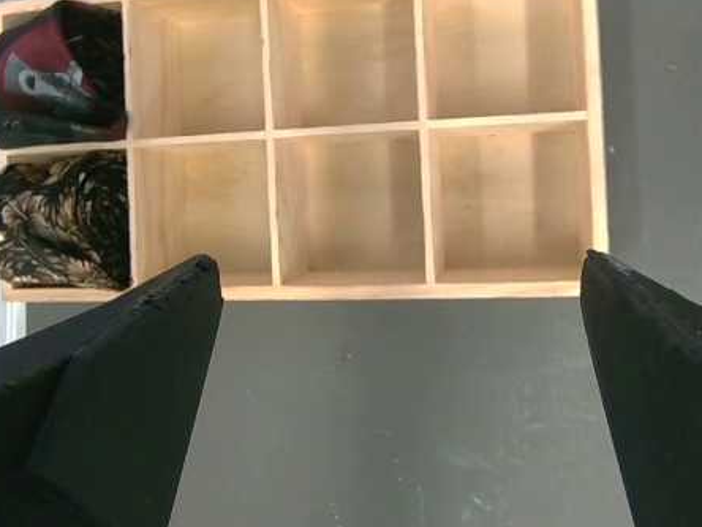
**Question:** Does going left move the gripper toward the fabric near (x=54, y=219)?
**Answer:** yes

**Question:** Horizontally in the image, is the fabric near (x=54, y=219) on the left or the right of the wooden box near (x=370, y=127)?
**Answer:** left

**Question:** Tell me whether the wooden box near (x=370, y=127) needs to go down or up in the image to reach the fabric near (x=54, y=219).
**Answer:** down

